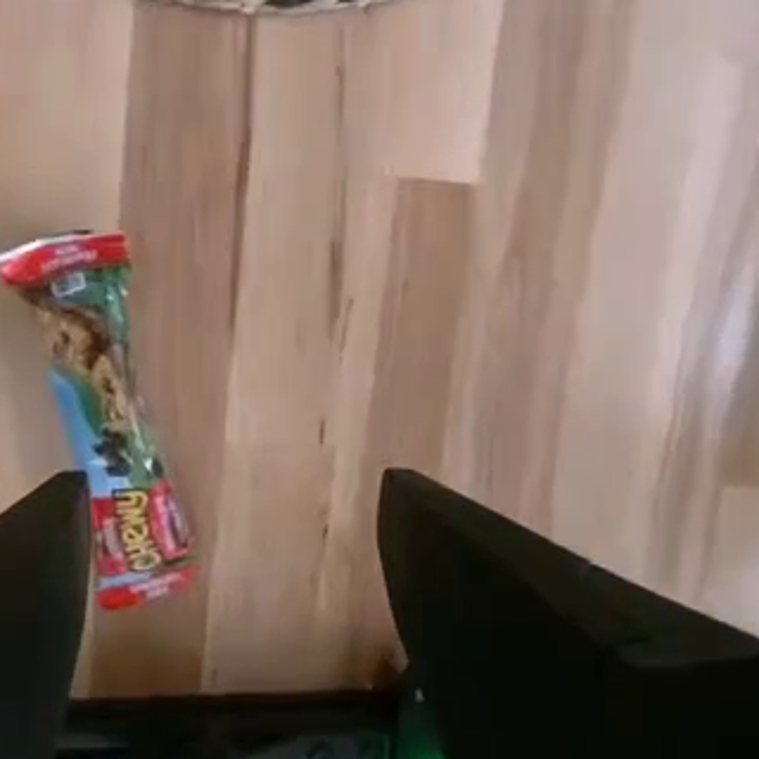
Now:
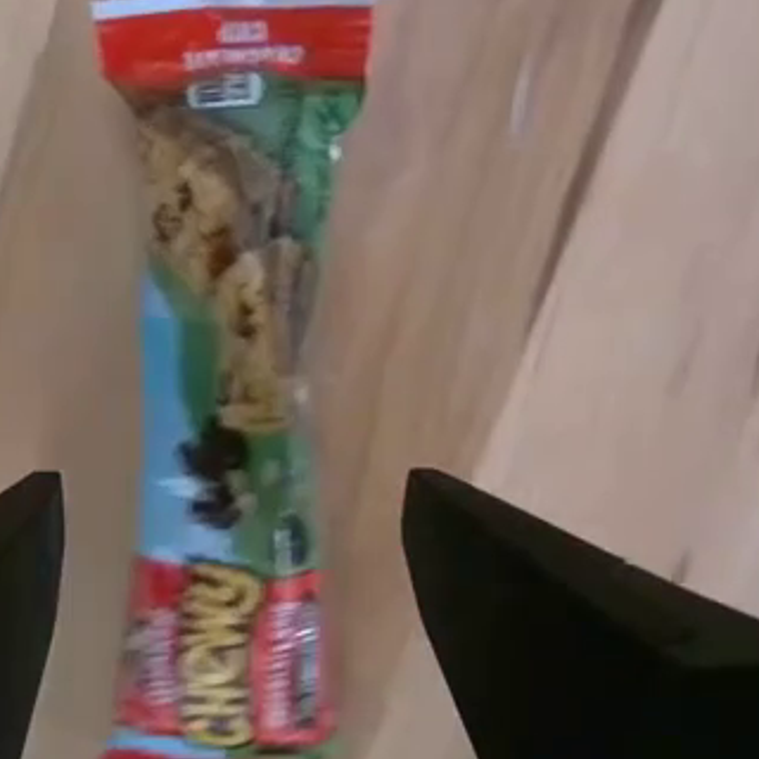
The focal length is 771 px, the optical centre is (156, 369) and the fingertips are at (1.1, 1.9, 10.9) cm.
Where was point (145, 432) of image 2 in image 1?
[75, 443]
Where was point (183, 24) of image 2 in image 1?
[39, 254]
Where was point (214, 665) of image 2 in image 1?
[136, 534]
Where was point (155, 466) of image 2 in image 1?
[85, 456]
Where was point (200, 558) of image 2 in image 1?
[116, 490]
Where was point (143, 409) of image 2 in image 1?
[70, 433]
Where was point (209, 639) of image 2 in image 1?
[131, 523]
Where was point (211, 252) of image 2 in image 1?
[85, 358]
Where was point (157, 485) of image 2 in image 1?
[89, 464]
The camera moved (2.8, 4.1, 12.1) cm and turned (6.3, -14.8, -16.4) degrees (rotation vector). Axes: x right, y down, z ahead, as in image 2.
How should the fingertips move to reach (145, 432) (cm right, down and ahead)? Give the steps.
Match in image 1: (75, 443)
Lens distortion: small
With the camera's turn undone = (75, 443) rotated by (-6.3, 14.8, 16.4) degrees = (243, 532)
Shift in y = 532 - 432 = 100 px
Pixels from centre = 532 - 369 = 163 px
Depth = (focal length · move down - pixels from centre · move ahead) / shift = (771 · 4.1 - 163 · 12.1) / 100 = (3161.1 - 1972.3) / 100 = 1188.8 / 100 = 11.9 cm
Right of the camera = (x - centre x) · depth / focal length = (145 - 156) · 11.9 / 771 = -0.2 cm
Down from the camera = (y - centre y) · depth / focal length = (432 - 369) · 11.9 / 771 = 1.0 cm
Offset = (right, down, depth) - fingertips = (-0.2, 1.0, 11.9) - (1.1, 1.9, 10.9) = (-1.3, -0.9, 1.0) cm
Between the fingers? maybe
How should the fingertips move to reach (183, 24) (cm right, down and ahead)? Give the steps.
Match in image 1: (39, 254)
Lens distortion: small
With the camera's turn undone = (39, 254) rotated by (-6.3, 14.8, 16.4) degrees = (262, 339)
Shift in y = 339 - 24 = 315 px
Pixels from centre = 339 - 369 = -30 px
Depth = (focal length · move down - pixels from centre · move ahead) / shift = (771 · 4.1 - (-30) · 12.1) / 315 = (3161.1 - (-363)) / 315 = 3524.1 / 315 = 11.2 cm
Right of the camera = (x - centre x) · depth / focal length = (183 - 156) · 11.2 / 771 = 0.4 cm
Down from the camera = (y - centre y) · depth / focal length = (24 - 369) · 11.2 / 771 = -5.0 cm
Offset = (right, down, depth) - fingertips = (0.4, -5.0, 11.2) - (1.1, 1.9, 10.9) = (-0.7, -6.9, 0.3) cm
Between the fingers? no
